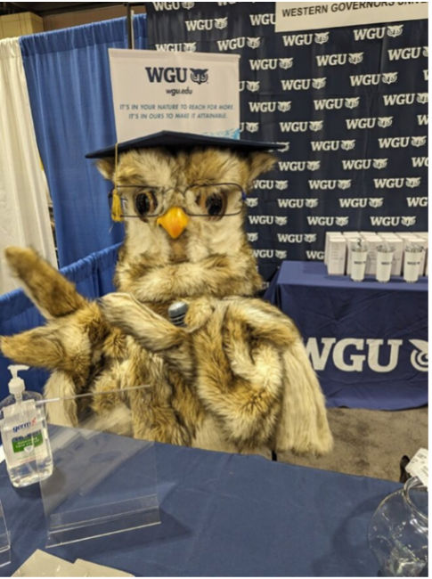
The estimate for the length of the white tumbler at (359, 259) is 16 centimetres.
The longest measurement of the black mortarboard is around 45 centimetres.
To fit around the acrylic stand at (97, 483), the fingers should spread 21 centimetres.
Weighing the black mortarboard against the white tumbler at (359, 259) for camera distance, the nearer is the black mortarboard.
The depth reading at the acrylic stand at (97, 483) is 99 centimetres.
